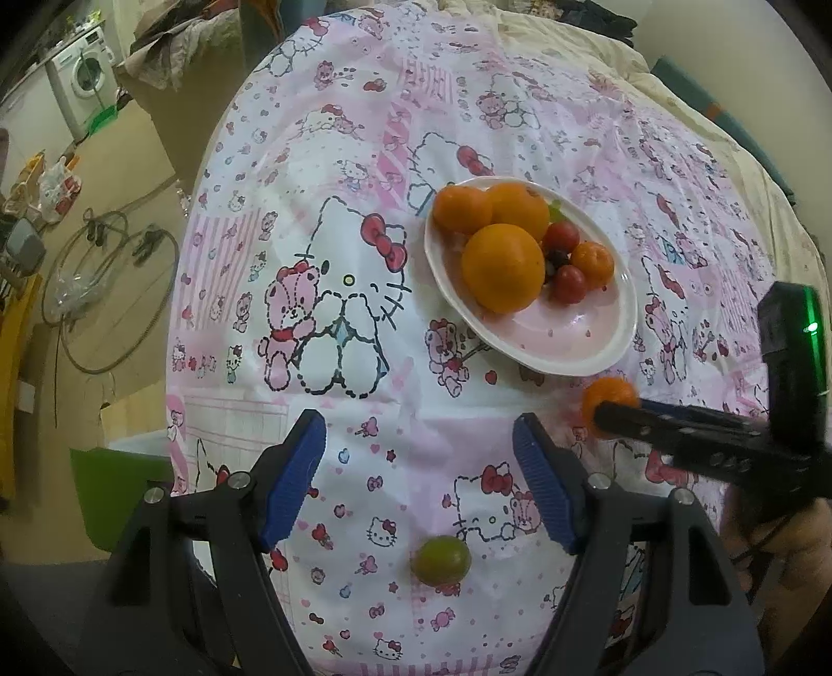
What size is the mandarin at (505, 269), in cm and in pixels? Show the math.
Real size ≈ 6.0 cm
Edge pixels: (478, 230), (529, 304)
Size in pixels = √((529 − 478)² + (304 − 230)²) = 90 px
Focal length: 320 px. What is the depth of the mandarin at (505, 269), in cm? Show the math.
Distance from the camera = focal length × real size / size in pixels = 320 × 6.0 / 90 = 21.3 cm
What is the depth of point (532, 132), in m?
0.316
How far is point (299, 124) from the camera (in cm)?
25.6
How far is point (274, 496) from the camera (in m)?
0.069
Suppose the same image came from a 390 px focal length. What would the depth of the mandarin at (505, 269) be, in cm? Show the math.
Distance from the camera = focal length × real size / size in pixels = 390 × 6.0 / 90 = 26.0 cm
